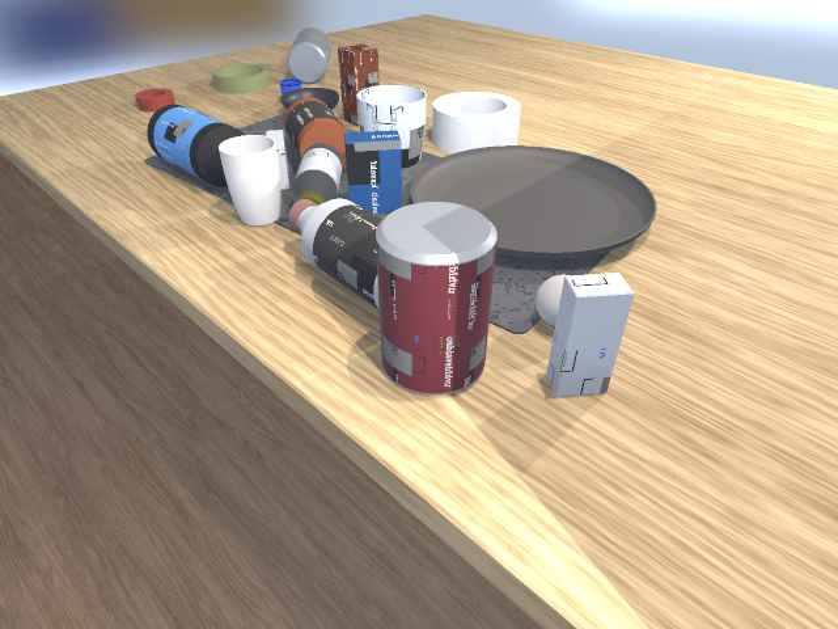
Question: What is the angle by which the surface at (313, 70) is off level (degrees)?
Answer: 90

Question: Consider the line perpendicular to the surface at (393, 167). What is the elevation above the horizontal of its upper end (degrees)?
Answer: 0

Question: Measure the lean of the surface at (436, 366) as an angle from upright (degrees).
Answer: 0

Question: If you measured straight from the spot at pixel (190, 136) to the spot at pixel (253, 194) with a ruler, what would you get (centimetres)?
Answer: 13.0

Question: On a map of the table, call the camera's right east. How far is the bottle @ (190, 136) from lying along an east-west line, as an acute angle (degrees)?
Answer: 42

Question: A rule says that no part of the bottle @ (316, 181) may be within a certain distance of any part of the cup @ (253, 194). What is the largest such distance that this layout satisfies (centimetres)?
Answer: 1.1

